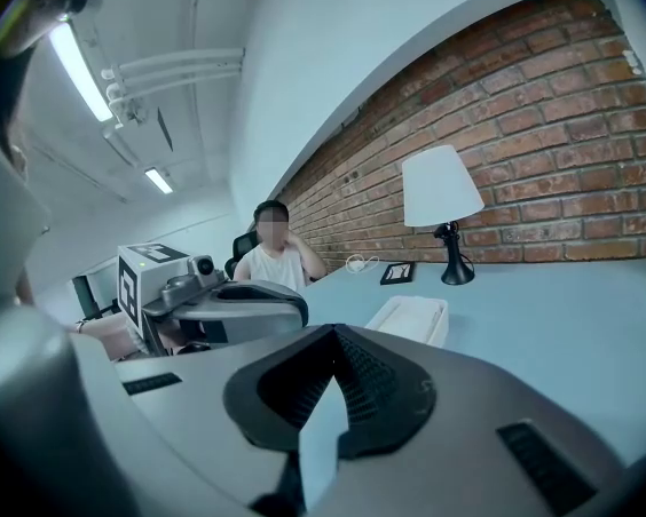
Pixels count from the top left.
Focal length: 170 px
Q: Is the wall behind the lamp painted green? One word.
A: No
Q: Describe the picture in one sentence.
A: A wide-angle view past a gripper shows a pale table with a lamp, a white tray and a small dark frame, with a brick wall behind and a person in a white sleeveless top sitting near robotic equipment.
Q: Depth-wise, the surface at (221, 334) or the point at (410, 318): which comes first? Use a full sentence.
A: For the surface at (221, 334) versus the point at (410, 318), closer to the camera is the surface at (221, 334).
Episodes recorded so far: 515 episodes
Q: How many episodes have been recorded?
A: 515 episodes
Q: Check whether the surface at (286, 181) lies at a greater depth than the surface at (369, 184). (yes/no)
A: yes
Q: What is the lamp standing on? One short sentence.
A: The lamp is standing on the table.
